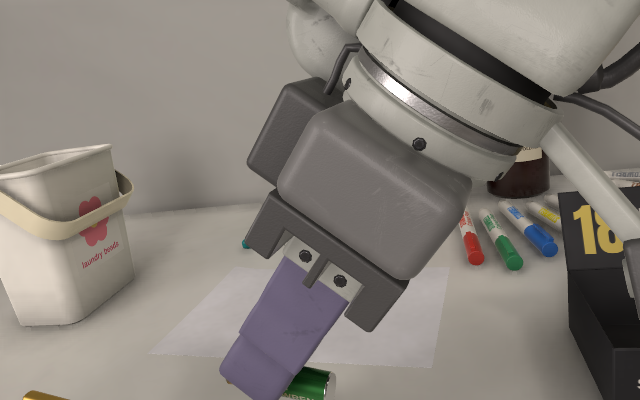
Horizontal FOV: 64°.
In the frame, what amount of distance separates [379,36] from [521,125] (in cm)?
4.7

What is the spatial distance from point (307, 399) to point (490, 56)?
15.9 centimetres

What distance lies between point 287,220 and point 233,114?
1.997 feet

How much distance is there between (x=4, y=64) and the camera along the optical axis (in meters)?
0.79

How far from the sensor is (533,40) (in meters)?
0.13

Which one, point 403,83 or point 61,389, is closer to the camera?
point 403,83

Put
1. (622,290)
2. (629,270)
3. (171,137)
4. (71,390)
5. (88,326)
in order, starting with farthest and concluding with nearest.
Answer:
(171,137) → (88,326) → (71,390) → (622,290) → (629,270)

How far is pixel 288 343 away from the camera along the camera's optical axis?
0.20m

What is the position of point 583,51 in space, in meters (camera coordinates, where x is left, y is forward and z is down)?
(-0.064, 0.126, -0.036)

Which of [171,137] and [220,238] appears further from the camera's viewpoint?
[171,137]

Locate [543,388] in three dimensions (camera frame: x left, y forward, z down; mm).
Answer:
(-123, 284, 104)

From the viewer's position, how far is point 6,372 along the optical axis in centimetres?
39.2

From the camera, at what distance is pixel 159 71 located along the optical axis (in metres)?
0.74

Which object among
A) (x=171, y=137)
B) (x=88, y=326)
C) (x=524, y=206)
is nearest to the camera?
(x=88, y=326)

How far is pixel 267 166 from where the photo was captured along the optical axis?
0.608 ft

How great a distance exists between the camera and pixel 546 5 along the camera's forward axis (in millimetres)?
127

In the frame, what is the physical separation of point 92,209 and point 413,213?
1.358 feet

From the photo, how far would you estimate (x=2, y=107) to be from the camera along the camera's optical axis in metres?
0.81

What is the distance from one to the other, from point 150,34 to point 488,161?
68.0 centimetres

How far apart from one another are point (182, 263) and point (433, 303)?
11.45 inches

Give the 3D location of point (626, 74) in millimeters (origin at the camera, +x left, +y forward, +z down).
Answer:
(-89, 149, -36)

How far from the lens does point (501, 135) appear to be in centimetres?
14.3

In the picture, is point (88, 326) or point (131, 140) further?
point (131, 140)
